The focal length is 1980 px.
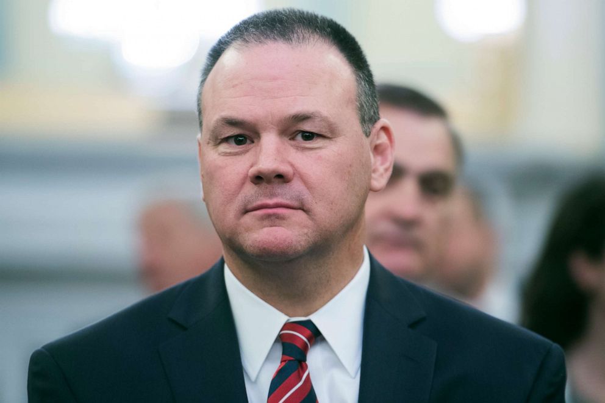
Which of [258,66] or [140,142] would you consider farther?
[140,142]

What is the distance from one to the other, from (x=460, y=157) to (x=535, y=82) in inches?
424

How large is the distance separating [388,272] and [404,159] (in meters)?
1.90

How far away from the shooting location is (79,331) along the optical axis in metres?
5.84

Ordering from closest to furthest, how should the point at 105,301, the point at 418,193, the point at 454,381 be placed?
1. the point at 454,381
2. the point at 418,193
3. the point at 105,301

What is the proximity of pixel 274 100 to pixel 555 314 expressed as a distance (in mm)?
3519

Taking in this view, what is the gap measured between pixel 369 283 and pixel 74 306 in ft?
37.6

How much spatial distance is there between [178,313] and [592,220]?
346 centimetres

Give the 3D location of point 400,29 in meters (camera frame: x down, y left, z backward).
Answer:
(-1.69, -0.96, -19.50)

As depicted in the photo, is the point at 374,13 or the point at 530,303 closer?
the point at 530,303

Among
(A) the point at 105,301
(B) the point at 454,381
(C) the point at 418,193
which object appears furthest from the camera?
(A) the point at 105,301

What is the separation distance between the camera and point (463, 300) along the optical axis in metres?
10.4

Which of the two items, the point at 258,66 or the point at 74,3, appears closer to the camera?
the point at 258,66

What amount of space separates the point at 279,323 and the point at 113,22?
13006mm

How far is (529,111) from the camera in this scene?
772 inches

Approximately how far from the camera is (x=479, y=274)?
10.9m

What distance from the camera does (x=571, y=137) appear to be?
63.6 feet

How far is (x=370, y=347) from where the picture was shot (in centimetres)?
573

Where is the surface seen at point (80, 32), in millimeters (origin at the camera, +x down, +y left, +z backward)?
(-1612, 2121, -18895)

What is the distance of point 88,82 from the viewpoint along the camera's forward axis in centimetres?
1896

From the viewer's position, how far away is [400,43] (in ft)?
63.9

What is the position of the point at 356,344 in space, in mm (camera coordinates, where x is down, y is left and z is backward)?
(422, -160, -5859)

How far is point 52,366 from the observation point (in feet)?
18.3
